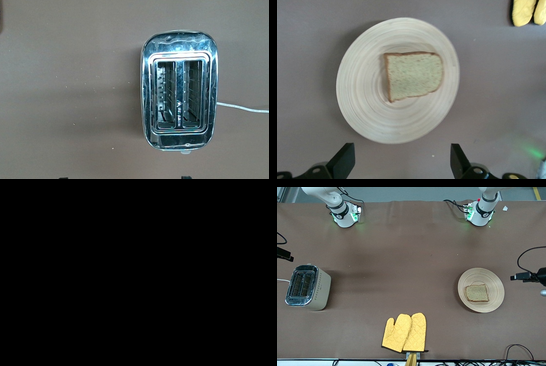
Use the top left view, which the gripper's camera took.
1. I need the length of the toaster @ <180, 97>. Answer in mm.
253
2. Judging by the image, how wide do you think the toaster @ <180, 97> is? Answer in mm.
157
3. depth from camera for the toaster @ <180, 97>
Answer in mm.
391
